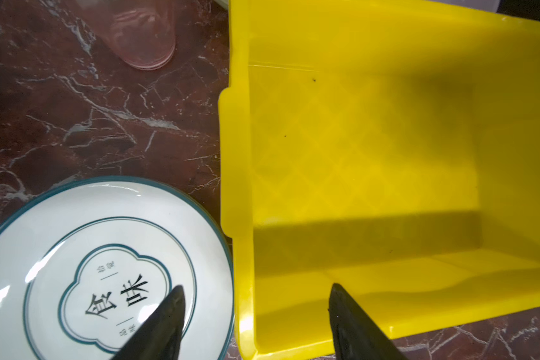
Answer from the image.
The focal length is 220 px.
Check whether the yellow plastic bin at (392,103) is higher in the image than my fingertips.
yes

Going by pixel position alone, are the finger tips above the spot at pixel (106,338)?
yes

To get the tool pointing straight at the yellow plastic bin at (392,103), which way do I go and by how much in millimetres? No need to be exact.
175 right / 37 up

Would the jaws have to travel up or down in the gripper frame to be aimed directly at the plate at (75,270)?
down

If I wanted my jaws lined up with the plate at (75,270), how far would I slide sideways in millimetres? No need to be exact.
152 left

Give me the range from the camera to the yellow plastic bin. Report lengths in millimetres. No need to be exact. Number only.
272

